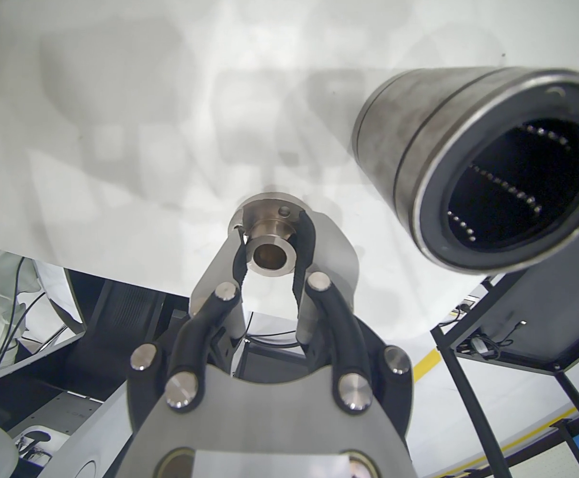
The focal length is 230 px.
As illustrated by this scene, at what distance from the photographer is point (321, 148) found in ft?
0.367

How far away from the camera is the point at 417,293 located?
166mm

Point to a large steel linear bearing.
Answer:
(471,166)

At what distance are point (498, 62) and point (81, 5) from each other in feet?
0.589

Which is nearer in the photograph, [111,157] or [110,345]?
[111,157]

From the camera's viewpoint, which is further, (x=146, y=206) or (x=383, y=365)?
(x=146, y=206)

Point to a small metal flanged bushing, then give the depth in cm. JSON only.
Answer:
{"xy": [266, 256], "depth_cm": 12.9}

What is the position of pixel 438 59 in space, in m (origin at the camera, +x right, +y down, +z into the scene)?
(0.061, -0.073, 0.088)

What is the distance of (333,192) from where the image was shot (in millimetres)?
126

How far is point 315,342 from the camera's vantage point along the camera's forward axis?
0.085 m

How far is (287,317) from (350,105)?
0.157 metres

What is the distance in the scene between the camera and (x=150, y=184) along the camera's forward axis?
128 mm

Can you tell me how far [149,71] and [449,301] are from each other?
0.232 meters

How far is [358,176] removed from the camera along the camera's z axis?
0.119 metres

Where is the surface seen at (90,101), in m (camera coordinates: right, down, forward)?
(-0.101, -0.070, 0.102)

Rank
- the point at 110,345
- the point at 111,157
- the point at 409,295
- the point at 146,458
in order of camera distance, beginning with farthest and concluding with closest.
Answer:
the point at 110,345, the point at 409,295, the point at 111,157, the point at 146,458

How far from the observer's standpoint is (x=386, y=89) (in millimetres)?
87

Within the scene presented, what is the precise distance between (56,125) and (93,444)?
426 mm

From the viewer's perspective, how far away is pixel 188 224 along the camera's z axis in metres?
0.142
